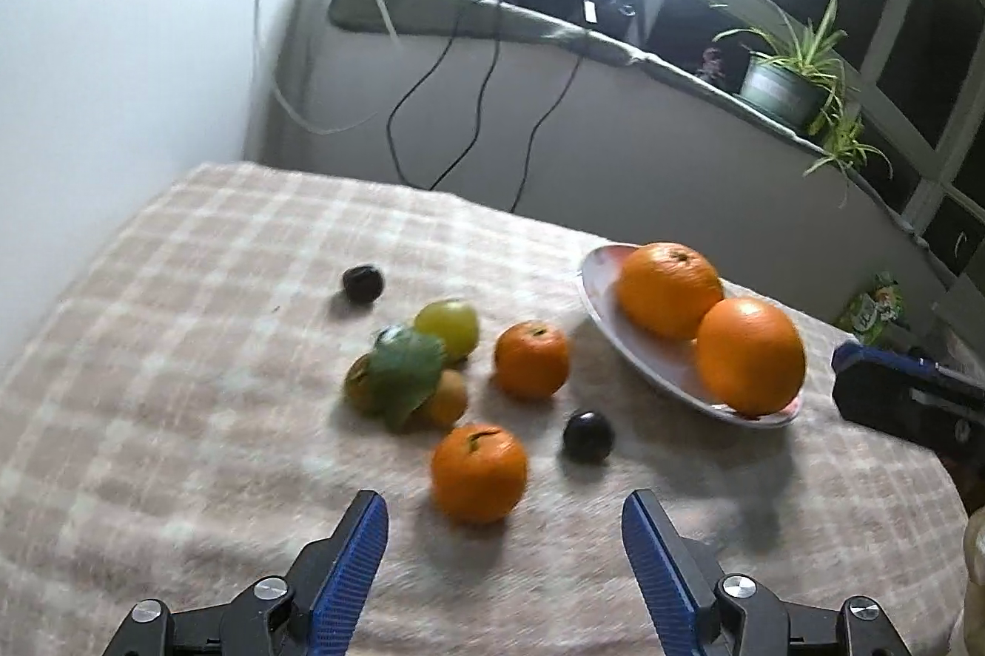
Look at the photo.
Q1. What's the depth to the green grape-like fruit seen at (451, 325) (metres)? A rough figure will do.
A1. 0.22 m.

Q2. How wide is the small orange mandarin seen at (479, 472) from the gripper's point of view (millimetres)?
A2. 36 mm.

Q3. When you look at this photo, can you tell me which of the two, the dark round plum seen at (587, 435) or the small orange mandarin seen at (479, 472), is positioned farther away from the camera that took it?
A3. The dark round plum.

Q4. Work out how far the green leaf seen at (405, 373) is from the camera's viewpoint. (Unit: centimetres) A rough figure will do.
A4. 19 cm.

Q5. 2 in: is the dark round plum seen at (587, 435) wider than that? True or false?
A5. False.

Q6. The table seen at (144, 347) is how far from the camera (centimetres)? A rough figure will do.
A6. 17 cm.

